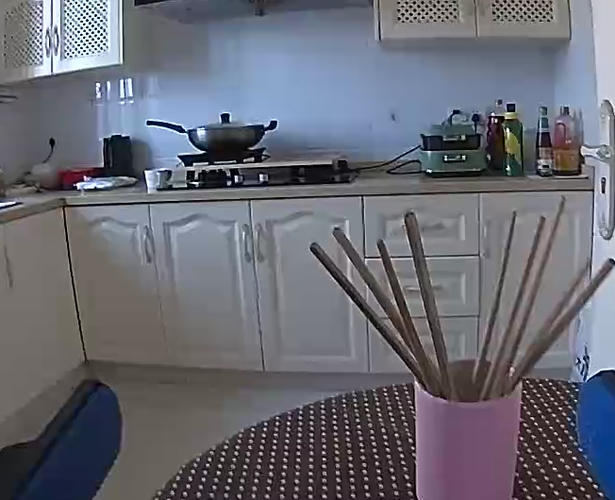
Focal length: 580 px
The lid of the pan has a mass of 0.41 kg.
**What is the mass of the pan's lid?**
The pan's lid has a mass of 0.41 kg.

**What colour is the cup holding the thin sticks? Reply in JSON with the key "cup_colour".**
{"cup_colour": "pink"}

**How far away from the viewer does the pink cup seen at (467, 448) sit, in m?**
0.39 m

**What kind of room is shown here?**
A kitchen

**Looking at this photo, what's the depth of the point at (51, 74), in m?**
2.43 m

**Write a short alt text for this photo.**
Cup of sticks on a kitchen table

